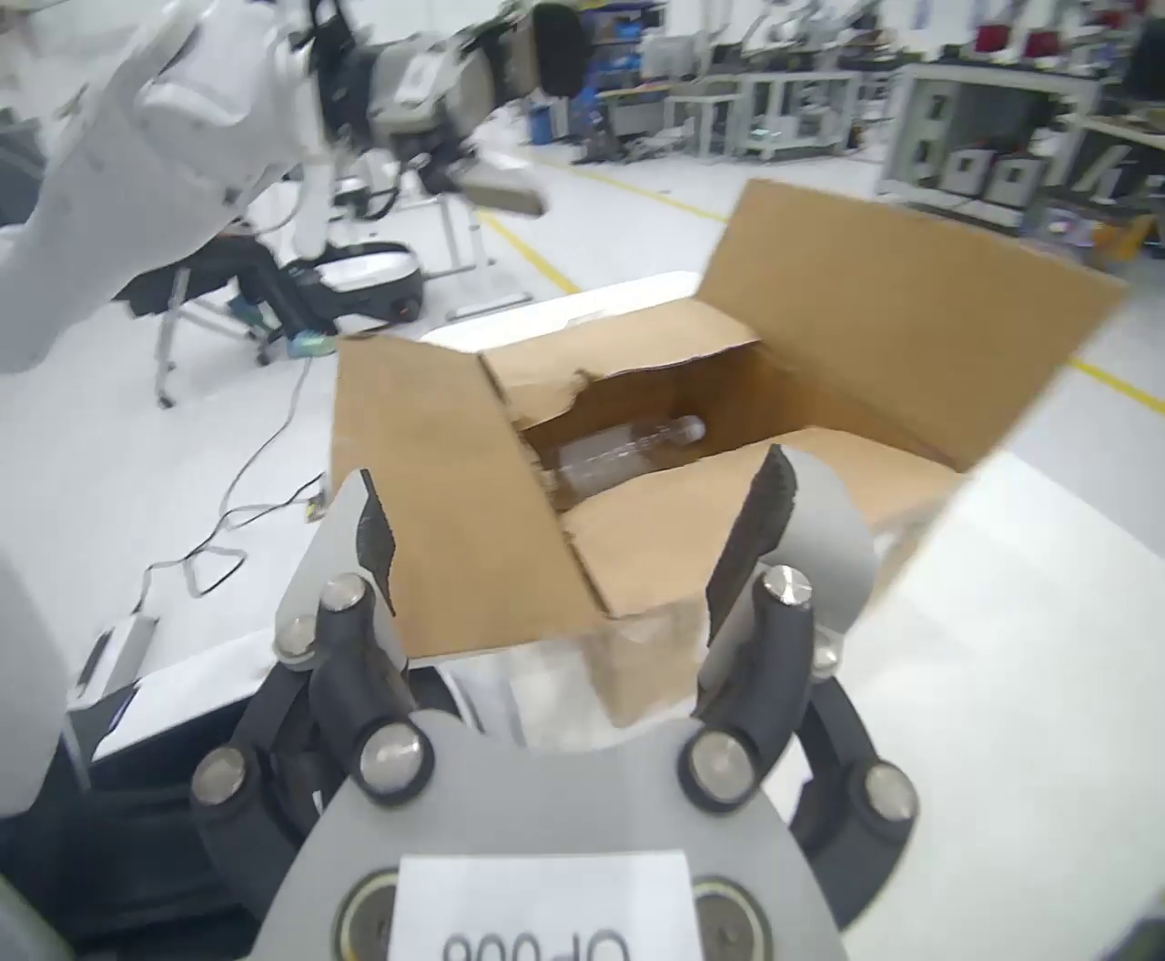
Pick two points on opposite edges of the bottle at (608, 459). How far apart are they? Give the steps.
Actual size ≈ 17.5 cm
Endpoints: (556, 480), (703, 423)
Size in pixels = √((703 − 556)² + (480 − 423)²) = 158 px
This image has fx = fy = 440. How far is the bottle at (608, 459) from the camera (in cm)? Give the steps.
Depth = focal length × actual size ÷ size in pixels = 440 × 17.5 ÷ 158 = 48.7 cm
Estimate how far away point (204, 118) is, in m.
0.246
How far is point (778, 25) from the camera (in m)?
3.715
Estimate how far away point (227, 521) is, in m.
1.338
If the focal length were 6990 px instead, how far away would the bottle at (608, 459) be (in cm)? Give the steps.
Depth = focal length × actual size ÷ size in pixels = 6990 × 17.5 ÷ 158 = 774.2 cm
